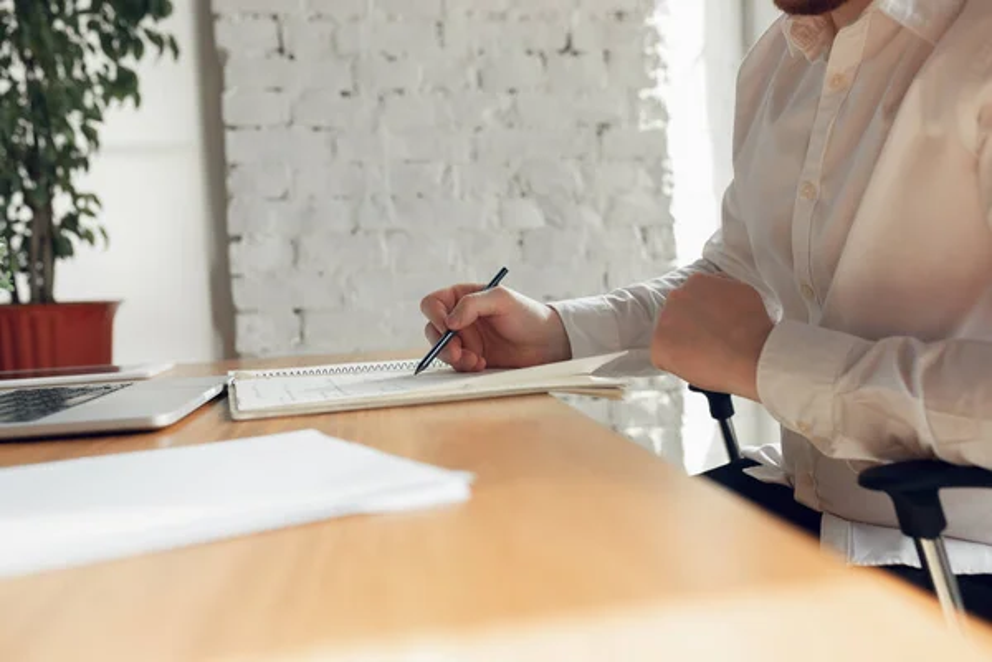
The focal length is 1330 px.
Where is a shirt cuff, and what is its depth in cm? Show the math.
Position in the image: (804, 378)
Opposite edges: (804, 325), (804, 436)
Apparent size = 436 - 325 = 111 px
Actual size ≈ 7.8 cm
Depth = focal length × actual size / apparent size = 1330 × 7.8 / 111 = 93.5 cm
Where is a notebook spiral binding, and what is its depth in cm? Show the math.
Position in the image: (352, 369)
Opposite edges: (257, 374), (447, 364)
Apparent size = √((447 - 257)² + (374 - 364)²) = 190 px
Actual size ≈ 17.7 cm
Depth = focal length × actual size / apparent size = 1330 × 17.7 / 190 = 123.9 cm
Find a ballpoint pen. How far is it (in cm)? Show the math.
Position in the image: (452, 333)
Opposite edges: (415, 374), (506, 268)
Apparent size = √((506 - 415)² + (374 - 268)²) = 140 px
Actual size ≈ 12.1 cm
Depth = focal length × actual size / apparent size = 1330 × 12.1 / 140 = 115.0 cm
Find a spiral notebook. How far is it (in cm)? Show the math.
Position in the image: (404, 386)
Opposite edges: (232, 393), (619, 379)
Apparent size = √((619 - 232)² + (393 - 379)²) = 387 px
Actual size ≈ 30.1 cm
Depth = focal length × actual size / apparent size = 1330 × 30.1 / 387 = 103.4 cm
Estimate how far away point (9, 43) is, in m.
1.727
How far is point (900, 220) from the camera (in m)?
0.999
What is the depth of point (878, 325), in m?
1.022
